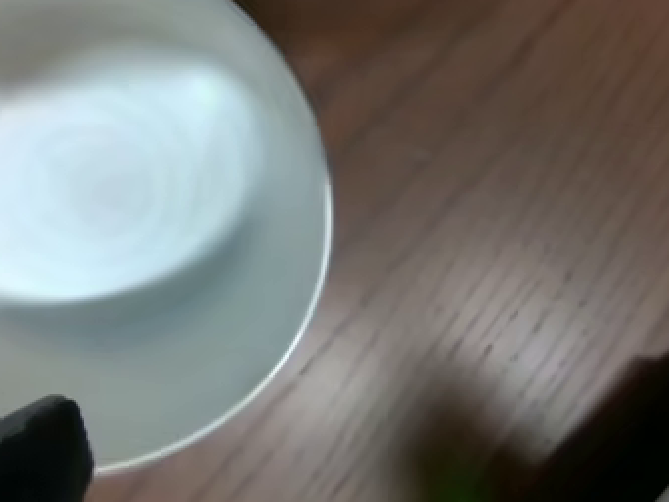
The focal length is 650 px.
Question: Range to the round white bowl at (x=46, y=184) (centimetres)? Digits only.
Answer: 17.7

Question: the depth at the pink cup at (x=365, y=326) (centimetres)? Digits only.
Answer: not in frame

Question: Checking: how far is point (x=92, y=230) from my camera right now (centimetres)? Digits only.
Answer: 18.2

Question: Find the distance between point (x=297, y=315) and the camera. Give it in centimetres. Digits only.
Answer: 15.8

